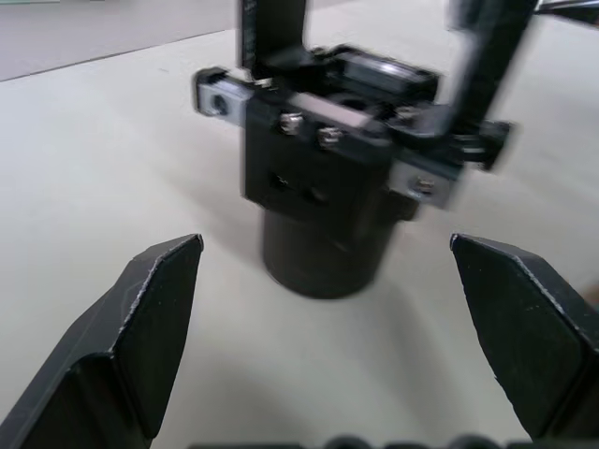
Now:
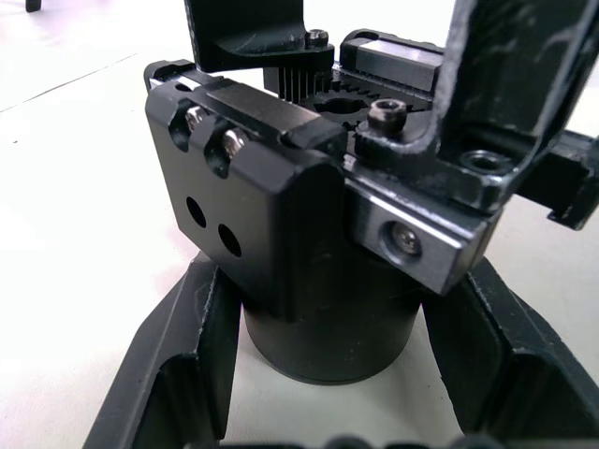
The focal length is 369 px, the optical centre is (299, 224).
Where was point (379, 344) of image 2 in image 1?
[374, 257]
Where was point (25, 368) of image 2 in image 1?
[155, 212]
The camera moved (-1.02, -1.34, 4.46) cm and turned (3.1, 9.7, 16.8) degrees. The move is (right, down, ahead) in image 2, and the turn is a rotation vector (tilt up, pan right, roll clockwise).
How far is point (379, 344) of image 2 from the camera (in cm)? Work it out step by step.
Same point in image 1: (374, 257)
Lens distortion: small
Corrected for the turn = (374, 257) rotated by (-3.1, -9.7, -16.8) degrees = (321, 262)
Disparity in y = 262 - 344 = -82 px
Pixels from centre = 262 - 224 = 38 px
Depth = (focal length · move down - pixels from centre · move ahead) / disparity = (369 · (-1.34) - 38 · 4.46) / (-82) = (-494.46 - 169.48) / (-82) = -663.94 / (-82) = 8.1 cm
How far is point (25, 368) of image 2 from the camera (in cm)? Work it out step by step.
Same point in image 1: (155, 212)
Lens distortion: small
Corrected for the turn = (155, 212) rotated by (-3.1, -9.7, -16.8) degrees = (84, 287)
Disparity in y = 287 - 368 = -81 px
Pixels from centre = 287 - 224 = 63 px
Depth = (focal length · move down - pixels from centre · move ahead) / disparity = (369 · (-1.34) - 63 · 4.46) / (-81) = (-494.46 - 280.98) / (-81) = -775.44 / (-81) = 9.6 cm
